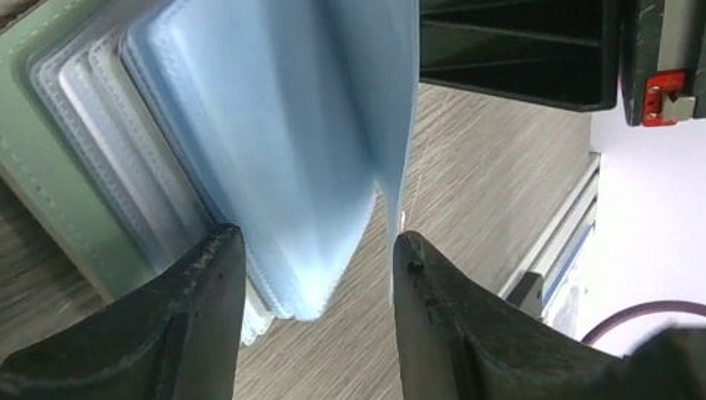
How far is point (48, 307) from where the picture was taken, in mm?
About 128 millimetres

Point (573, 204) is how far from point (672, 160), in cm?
About 11.4 centimetres

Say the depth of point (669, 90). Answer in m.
About 0.143 metres

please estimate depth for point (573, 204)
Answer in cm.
About 54.0 centimetres

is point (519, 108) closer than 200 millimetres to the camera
Nope

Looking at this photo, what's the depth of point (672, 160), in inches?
About 22.7 inches

